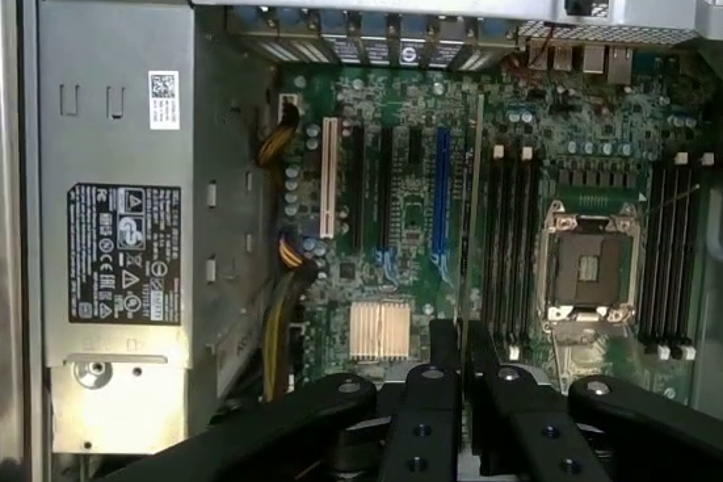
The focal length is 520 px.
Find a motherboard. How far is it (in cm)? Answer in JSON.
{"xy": [496, 196], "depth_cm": 38.3}
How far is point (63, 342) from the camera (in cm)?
23.3
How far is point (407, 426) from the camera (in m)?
0.087
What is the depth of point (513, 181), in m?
0.382
